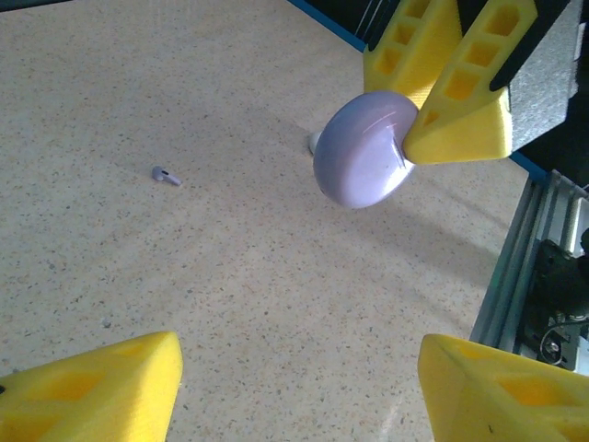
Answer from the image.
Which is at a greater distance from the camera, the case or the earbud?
earbud
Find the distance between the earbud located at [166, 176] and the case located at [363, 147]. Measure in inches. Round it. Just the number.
12
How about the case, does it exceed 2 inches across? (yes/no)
no
